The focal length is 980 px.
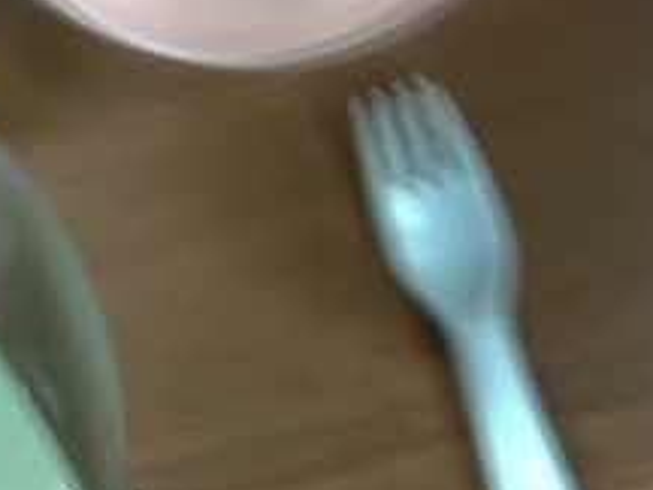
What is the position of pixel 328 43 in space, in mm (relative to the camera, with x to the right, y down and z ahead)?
(0, -49, 239)

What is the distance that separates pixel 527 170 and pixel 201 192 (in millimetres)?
78

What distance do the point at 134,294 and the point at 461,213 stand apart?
0.274 ft

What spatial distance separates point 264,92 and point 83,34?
4.8 centimetres

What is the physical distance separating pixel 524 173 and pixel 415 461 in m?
0.076

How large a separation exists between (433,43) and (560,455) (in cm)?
10.4

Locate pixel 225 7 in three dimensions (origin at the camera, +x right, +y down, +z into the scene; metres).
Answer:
(-0.025, -0.058, 0.238)

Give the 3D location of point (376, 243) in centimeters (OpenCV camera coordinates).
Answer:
(1.1, -0.1, 24.8)

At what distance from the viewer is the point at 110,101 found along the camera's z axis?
0.796 ft

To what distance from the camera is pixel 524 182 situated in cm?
24.4

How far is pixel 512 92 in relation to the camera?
0.790ft

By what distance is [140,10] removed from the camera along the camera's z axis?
238 millimetres

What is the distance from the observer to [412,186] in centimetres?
24.2

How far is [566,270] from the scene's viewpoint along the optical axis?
248 millimetres

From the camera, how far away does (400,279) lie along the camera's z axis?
0.249 m

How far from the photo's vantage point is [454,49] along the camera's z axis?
0.239 meters

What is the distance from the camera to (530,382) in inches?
9.93

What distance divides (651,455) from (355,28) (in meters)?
0.124
